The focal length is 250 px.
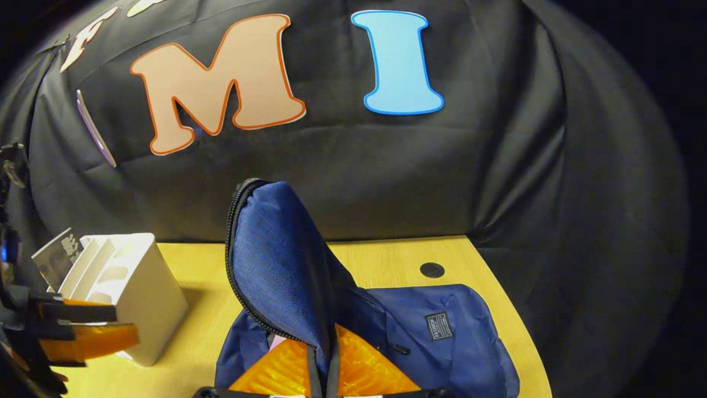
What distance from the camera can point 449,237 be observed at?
628 millimetres

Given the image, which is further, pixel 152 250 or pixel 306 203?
pixel 306 203

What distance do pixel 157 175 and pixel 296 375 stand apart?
668 millimetres

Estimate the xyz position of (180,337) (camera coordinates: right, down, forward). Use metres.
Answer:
(-0.329, 0.291, 0.298)

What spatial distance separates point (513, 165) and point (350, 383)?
0.598m

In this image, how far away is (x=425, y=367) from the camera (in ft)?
0.749

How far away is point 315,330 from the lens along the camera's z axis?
0.093 m

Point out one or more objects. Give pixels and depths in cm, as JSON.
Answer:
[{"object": "schoolbag", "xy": [450, 343], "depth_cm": 25.9}]

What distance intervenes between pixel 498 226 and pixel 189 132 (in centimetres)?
81.8

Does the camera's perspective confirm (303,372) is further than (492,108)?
No

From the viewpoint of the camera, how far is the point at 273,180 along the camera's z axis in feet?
1.709

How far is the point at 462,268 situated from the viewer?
1.622ft

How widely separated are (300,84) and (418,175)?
0.324 meters

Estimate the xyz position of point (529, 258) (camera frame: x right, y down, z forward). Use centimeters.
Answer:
(51.3, 16.9, 54.1)

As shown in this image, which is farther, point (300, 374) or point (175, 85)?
point (175, 85)

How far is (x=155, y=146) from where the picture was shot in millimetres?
436

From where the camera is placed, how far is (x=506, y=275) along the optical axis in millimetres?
590

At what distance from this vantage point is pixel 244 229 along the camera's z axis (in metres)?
0.109
